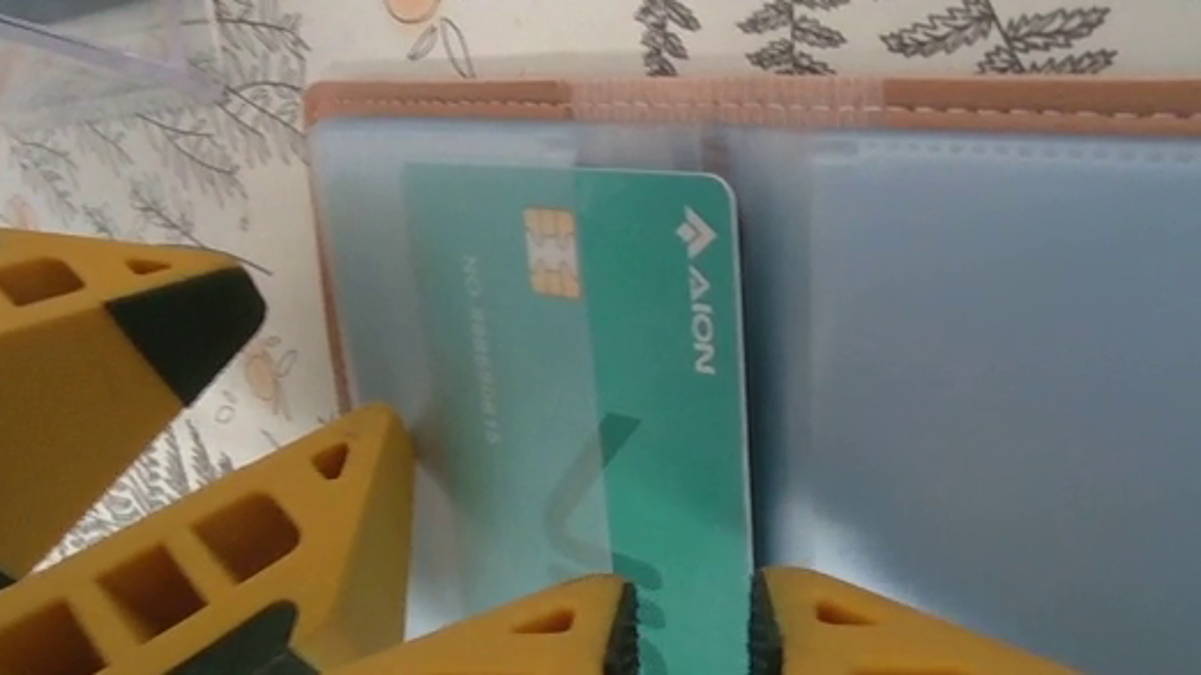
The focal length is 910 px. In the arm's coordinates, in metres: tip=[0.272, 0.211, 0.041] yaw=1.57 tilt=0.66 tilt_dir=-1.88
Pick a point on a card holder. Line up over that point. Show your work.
Card holder: at (1100, 429)
Where the gripper would land: (780, 545)
Error right in the image ≈ 0.033 m
Error up in the image ≈ 0.022 m
Image right, in the arm's axes = (cos(yaw), sin(yaw)) = (cos(1.57), sin(1.57)) = (0.001, 1.000)
Image up, in the arm's axes = (-sin(yaw), cos(yaw)) = (-1.000, 0.001)
Move = error right * image right + error up * image up = 0.033 * (0.001, 1.000) + 0.022 * (-1.000, 0.001) = (-0.022, 0.033) m
New position = tip + move = (0.272, 0.211) + (-0.022, 0.033) = (0.250, 0.244) m
Length of the move = sqrt((-0.022)^2 + 0.033^2) = 0.040 m
Lined up before the move (within 0.02 m)? 0.040 >= 0.02, so no
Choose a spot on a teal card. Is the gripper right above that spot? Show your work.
Teal card: at (641, 355)
Where the gripper would land: (780, 545)
Error right in the image ≈ -0.016 m
Error up in the image ≈ 0.022 m
Image right, in the arm's axes = (cos(yaw), sin(yaw)) = (cos(1.57), sin(1.57)) = (0.001, 1.000)
Image up, in the arm's axes = (-sin(yaw), cos(yaw)) = (-1.000, 0.001)
Move = error right * image right + error up * image up = -0.016 * (0.001, 1.000) + 0.022 * (-1.000, 0.001) = (-0.022, -0.016) m
New position = tip + move = (0.272, 0.211) + (-0.022, -0.016) = (0.250, 0.195) m
Length of the move = sqrt((-0.022)^2 + (-0.016)^2) = 0.027 m
Lined up (within 0.02 m)? 0.027 >= 0.02, so no
